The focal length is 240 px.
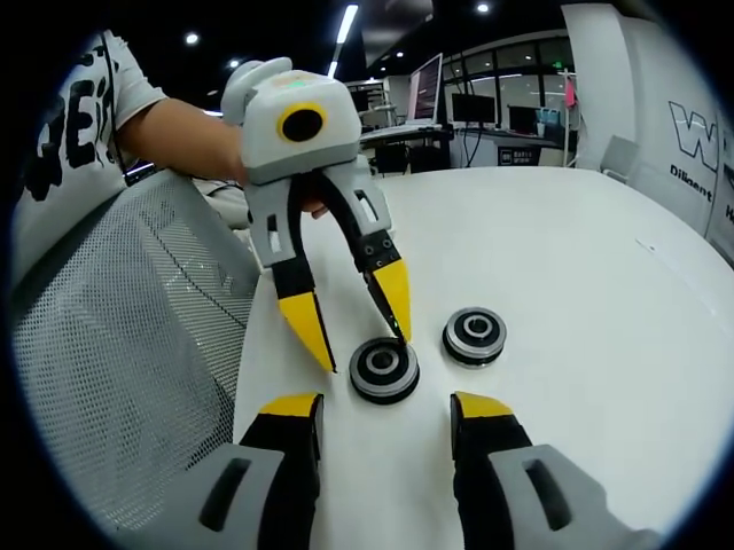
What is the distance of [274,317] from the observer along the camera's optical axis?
8.43 inches

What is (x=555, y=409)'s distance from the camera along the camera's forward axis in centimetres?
10.7

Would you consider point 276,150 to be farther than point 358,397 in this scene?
No

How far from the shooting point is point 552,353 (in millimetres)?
139

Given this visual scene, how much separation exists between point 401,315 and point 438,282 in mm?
94

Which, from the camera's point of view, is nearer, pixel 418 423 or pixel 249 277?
pixel 418 423

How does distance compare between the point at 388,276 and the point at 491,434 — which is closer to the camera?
the point at 491,434

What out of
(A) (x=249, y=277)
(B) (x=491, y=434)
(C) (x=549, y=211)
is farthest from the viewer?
(C) (x=549, y=211)

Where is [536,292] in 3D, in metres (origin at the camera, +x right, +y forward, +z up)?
(0.147, 0.191, -0.011)

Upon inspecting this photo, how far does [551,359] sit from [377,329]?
0.137m

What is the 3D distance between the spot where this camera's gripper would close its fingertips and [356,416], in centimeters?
2.9

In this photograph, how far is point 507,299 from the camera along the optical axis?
0.628ft

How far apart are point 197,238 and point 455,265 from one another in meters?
0.305

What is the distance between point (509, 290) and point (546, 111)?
290.4 centimetres

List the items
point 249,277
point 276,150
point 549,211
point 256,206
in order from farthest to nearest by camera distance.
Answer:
point 549,211, point 249,277, point 256,206, point 276,150

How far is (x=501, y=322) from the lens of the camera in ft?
0.493

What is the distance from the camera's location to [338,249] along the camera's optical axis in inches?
11.83

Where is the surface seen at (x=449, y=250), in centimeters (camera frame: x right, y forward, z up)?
(8.0, 26.4, 3.5)

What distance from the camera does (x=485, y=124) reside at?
7.087ft

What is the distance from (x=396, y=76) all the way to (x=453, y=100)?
10.451ft

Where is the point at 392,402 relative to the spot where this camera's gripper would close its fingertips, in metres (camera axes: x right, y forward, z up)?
(0.005, 0.008, -0.012)

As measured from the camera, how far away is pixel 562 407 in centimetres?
10.6

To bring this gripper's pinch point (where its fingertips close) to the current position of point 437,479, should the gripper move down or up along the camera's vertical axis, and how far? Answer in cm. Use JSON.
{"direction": "down", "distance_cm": 4.4}

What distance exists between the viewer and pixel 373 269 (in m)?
0.141

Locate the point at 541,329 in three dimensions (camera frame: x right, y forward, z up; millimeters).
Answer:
(131, 159, -39)

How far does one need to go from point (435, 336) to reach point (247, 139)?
18.2 centimetres

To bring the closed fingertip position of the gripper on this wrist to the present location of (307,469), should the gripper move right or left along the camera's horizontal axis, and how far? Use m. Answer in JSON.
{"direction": "left", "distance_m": 0.027}
